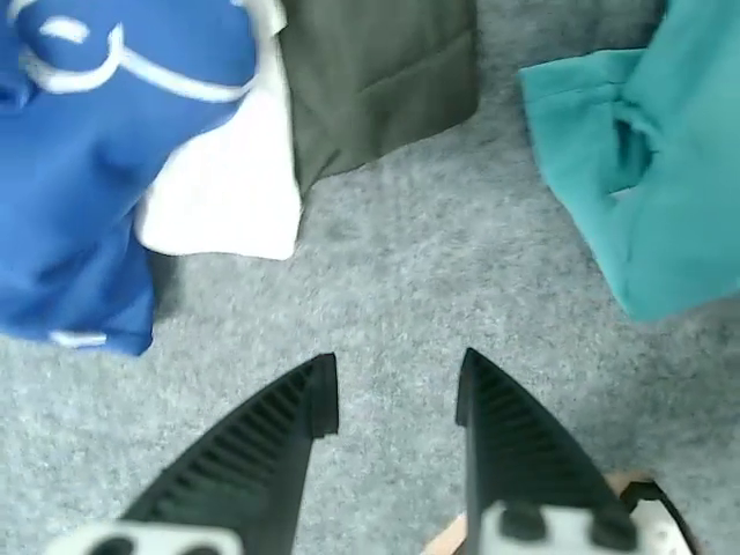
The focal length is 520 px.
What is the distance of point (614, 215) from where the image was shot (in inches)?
7.41

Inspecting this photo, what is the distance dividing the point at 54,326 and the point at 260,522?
12.9cm

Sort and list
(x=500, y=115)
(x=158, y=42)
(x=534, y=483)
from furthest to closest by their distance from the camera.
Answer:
(x=500, y=115) > (x=158, y=42) > (x=534, y=483)

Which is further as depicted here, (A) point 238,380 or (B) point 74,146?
(A) point 238,380

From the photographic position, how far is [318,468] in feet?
0.803

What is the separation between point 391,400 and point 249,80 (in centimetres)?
14.4

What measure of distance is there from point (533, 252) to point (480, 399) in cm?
11.0

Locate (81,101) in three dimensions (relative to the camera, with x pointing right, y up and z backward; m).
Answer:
(-0.073, 0.045, -0.139)

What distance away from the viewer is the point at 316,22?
0.168 m

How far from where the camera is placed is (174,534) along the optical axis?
73 millimetres

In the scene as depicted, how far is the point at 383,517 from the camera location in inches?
10.17

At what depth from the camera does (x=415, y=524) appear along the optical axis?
0.259 m

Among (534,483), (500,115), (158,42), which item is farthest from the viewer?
(500,115)

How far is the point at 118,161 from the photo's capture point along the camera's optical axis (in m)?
0.152

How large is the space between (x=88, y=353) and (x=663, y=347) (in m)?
0.242

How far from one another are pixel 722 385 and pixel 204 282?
230 mm

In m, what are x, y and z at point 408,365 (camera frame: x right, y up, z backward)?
(0.021, -0.040, -0.224)

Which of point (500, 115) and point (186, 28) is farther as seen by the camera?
point (500, 115)

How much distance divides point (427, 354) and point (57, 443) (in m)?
0.168

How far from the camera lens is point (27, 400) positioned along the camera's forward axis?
8.87 inches

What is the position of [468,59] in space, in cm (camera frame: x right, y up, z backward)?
(3.6, 7.0, -17.5)

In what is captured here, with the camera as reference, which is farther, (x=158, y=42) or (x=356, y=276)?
(x=356, y=276)

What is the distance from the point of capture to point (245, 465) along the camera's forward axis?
0.092 metres
